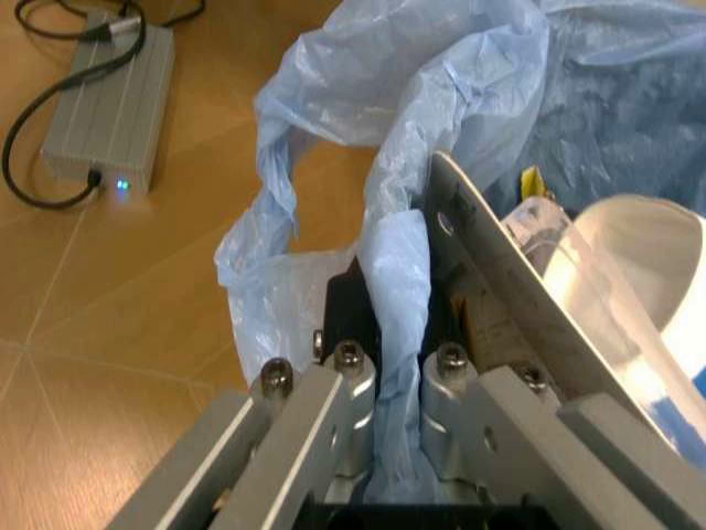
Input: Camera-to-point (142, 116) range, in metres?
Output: 0.573
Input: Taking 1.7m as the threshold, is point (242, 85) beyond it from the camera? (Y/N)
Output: N
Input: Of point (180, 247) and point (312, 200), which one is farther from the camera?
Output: point (312, 200)
